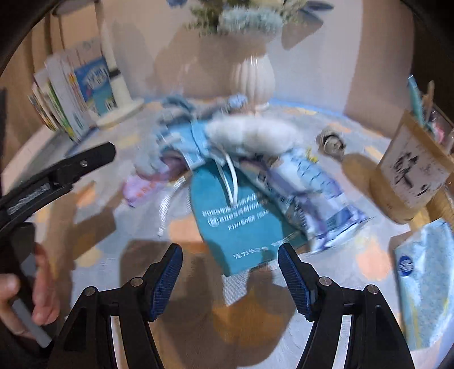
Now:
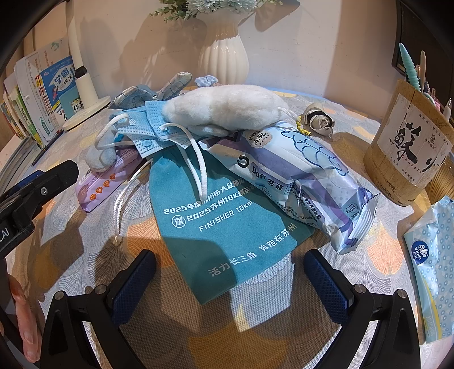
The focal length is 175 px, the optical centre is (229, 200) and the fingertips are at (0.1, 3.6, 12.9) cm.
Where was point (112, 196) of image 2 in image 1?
[157, 196]
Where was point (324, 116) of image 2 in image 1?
[336, 140]
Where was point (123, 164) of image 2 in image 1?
[168, 170]
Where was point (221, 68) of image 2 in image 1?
[250, 83]
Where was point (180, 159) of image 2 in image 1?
[216, 171]
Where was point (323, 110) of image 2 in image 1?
[337, 133]
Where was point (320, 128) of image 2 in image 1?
[332, 150]
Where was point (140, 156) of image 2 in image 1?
[185, 167]
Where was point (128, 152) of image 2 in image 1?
[172, 161]
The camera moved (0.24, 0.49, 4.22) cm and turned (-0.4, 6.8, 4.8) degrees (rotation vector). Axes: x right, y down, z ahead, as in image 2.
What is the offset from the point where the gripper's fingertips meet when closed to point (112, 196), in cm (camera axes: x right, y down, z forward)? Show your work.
Same point in image 1: (157, 196)
Lens distortion: too large to triangulate
Depth by eye ≈ 13.8 cm
Right of the camera ≈ -11.0 cm
Down from the camera ≈ -0.4 cm
From the fingertips = (right, down, depth) - fingertips = (-11.0, -0.4, 13.8) - (0.1, 3.6, 12.9) = (-11.1, -4.0, 0.9) cm
Between the fingers? no
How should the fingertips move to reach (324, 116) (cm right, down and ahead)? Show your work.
Same point in image 1: (336, 140)
Lens distortion: too large to triangulate
Depth by eye ≈ 17.2 cm
Right of the camera ≈ 11.6 cm
Down from the camera ≈ -10.2 cm
From the fingertips = (right, down, depth) - fingertips = (11.6, -10.2, 17.2) - (0.1, 3.6, 12.9) = (11.5, -13.8, 4.3) cm
Between the fingers? no
